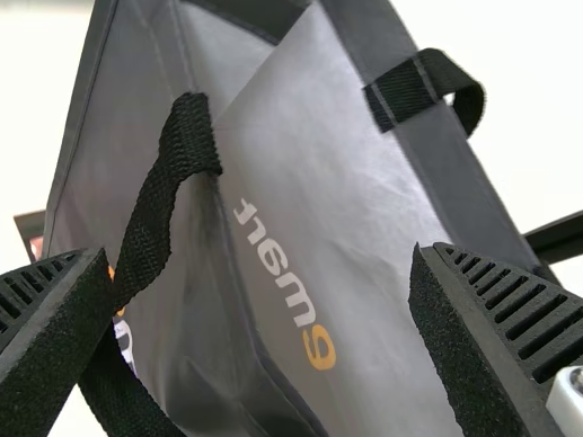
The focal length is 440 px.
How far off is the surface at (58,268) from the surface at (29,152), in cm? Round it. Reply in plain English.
Measured point to point, the surface at (29,152) and the surface at (58,268) are 47 cm apart.

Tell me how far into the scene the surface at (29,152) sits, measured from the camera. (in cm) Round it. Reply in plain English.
Measured from the camera, the surface at (29,152) is 49 cm away.

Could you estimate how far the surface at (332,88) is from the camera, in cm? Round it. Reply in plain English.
The distance between the lens and the surface at (332,88) is 23 cm.

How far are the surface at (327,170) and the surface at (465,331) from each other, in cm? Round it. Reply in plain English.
The direct distance between the surface at (327,170) and the surface at (465,331) works out to 16 cm.

